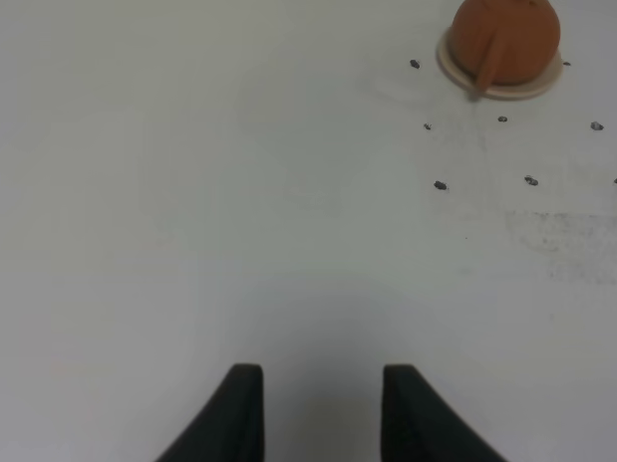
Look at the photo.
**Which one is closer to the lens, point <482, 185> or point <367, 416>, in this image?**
point <367, 416>

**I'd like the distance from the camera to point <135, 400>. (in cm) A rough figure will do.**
about 35 cm

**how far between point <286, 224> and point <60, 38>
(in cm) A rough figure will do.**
about 29 cm

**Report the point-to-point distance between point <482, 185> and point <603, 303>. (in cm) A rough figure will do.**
about 12 cm

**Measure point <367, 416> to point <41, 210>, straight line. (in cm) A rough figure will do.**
about 26 cm

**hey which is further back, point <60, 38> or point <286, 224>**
point <60, 38>

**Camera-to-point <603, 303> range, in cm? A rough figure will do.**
about 40 cm

